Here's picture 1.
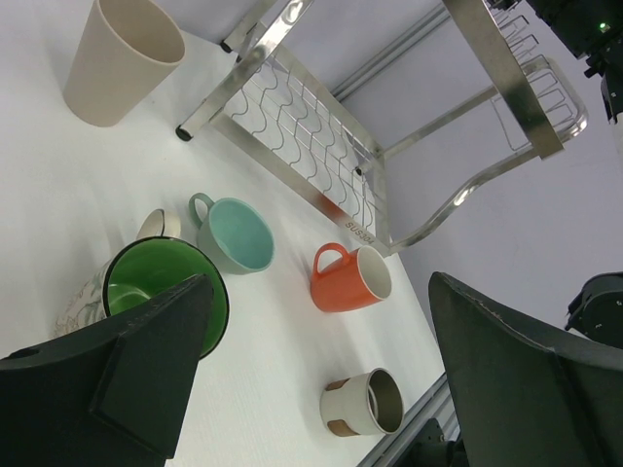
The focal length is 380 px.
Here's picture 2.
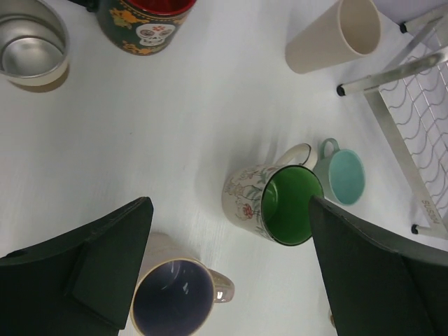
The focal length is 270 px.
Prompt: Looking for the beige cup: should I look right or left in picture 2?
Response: right

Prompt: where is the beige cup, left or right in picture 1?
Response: left

